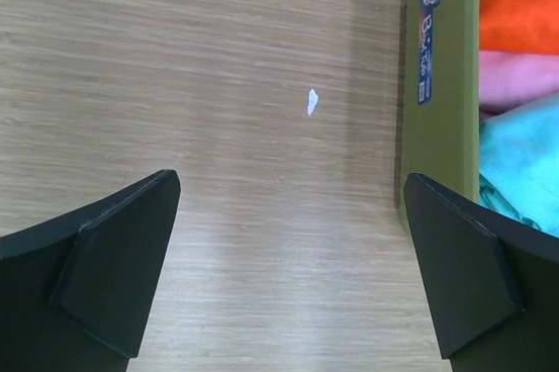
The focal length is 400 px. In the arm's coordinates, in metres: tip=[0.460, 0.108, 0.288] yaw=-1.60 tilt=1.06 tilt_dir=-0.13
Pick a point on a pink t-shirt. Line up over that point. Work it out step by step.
Pink t-shirt: at (547, 76)
Spot straight below the gripper: (246, 195)
Error right in the image ≈ 0.266 m
Error up in the image ≈ 0.108 m
Image right, in the arm's axes = (cos(yaw), sin(yaw)) = (cos(-1.60), sin(-1.60)) = (-0.029, -1.000)
Image up, in the arm's axes = (-sin(yaw), cos(yaw)) = (1.000, -0.029)
Move = error right · image right + error up · image up = 0.266 · (-0.029, -1.000) + 0.108 · (1.000, -0.029) = (0.100, -0.269) m
Target = tip + move = (0.460, 0.108) + (0.100, -0.269) = (0.560, -0.161) m
Length of the move = √(0.100² + (-0.269)²) = 0.287 m
Lined up before moving (within 0.02 m)? 0.287 ≥ 0.02, so no
